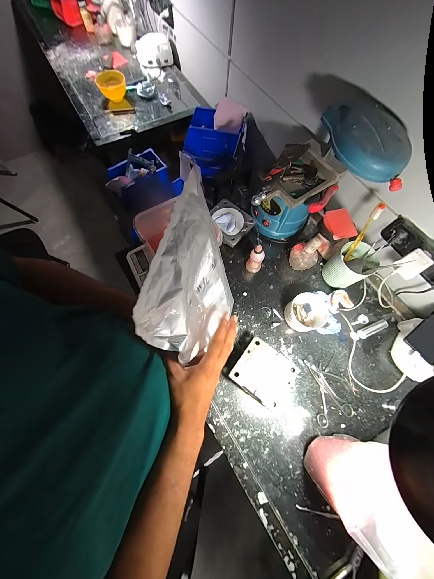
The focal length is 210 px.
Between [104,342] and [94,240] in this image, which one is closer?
[104,342]

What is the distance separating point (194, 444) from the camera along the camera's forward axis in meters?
0.311

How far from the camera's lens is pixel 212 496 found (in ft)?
3.981

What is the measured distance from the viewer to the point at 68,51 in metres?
1.064

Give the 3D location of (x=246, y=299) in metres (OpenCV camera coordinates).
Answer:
(0.084, 0.027, 0.598)

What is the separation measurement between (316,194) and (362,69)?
658 mm

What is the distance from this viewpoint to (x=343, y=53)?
74.5 centimetres

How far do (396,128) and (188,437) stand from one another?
0.659m

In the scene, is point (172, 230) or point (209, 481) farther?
point (209, 481)

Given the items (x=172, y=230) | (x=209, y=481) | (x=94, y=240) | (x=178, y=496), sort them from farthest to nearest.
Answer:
(x=94, y=240), (x=209, y=481), (x=178, y=496), (x=172, y=230)

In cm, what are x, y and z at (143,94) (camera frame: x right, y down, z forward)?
(-31.3, -82.9, 90.5)

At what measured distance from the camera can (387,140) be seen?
15.43 inches

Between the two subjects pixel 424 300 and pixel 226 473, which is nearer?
pixel 424 300

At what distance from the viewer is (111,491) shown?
17.9 centimetres

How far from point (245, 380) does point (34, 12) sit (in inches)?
89.08

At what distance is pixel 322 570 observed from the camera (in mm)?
417

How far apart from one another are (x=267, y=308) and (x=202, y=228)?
0.358 meters

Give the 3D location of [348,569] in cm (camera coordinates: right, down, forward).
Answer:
(25.6, 54.6, 41.5)

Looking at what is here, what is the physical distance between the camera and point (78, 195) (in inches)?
67.03

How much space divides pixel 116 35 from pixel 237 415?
173.0cm

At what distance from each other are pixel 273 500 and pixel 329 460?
0.522ft

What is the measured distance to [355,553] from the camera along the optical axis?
0.422m

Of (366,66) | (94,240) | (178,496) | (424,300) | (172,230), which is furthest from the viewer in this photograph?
(94,240)
